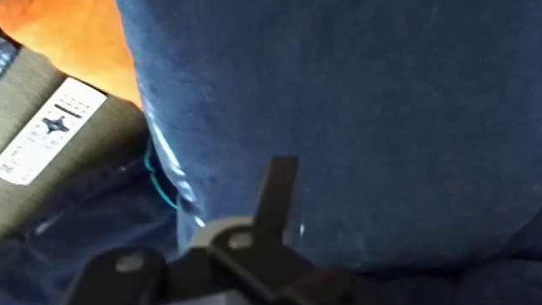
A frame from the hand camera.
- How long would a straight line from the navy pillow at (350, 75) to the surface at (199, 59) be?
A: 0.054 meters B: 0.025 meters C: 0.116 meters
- C
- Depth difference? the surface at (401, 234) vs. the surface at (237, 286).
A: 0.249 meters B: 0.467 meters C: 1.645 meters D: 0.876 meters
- B
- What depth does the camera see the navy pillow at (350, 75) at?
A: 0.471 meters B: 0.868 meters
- A
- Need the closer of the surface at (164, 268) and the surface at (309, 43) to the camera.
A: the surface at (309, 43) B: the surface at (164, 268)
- B
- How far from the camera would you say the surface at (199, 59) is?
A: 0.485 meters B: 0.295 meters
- A
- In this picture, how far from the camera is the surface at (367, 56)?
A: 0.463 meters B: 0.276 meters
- A
